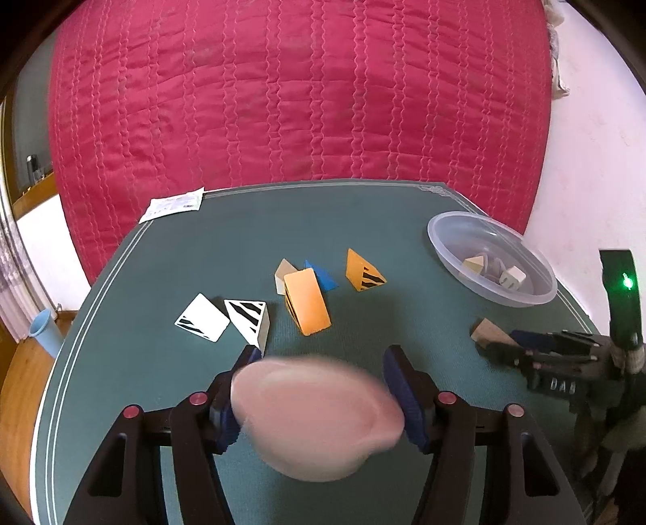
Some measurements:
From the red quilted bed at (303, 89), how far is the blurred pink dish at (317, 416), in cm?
59.5 cm
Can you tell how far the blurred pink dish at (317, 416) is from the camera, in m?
0.076 m
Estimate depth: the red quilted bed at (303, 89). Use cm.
42.8 cm
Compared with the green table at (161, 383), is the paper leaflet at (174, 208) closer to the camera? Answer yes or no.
No
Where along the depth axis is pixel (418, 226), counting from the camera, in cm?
40.1 cm
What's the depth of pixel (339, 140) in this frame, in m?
0.521 m
